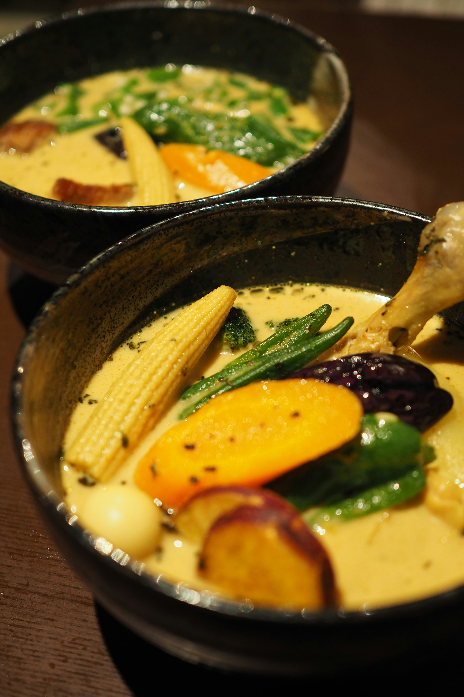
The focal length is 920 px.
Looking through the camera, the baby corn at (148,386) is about three hundred twenty millimetres away.
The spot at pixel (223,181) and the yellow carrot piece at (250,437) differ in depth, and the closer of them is the yellow carrot piece at (250,437).
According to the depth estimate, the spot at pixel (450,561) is two hundred eighty-four millimetres from the camera.
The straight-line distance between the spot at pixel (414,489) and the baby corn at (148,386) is ninety-six millimetres.
